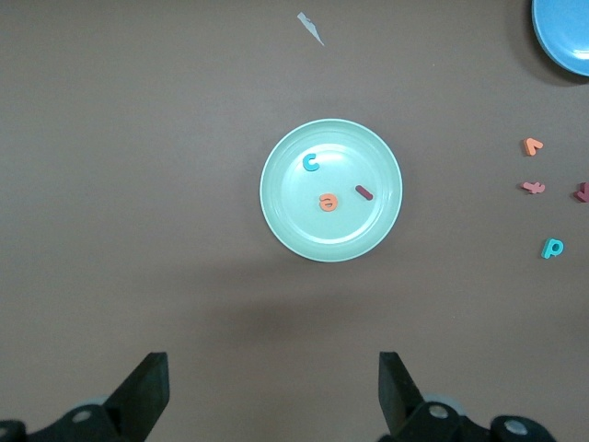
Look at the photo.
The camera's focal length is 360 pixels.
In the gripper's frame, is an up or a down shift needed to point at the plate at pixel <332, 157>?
Up.
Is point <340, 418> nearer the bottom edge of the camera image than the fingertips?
Yes.
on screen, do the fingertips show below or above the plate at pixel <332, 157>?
Below.
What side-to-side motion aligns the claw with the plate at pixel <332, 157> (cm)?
6.0 centimeters to the right.
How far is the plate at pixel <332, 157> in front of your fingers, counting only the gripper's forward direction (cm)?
35.5 centimeters.
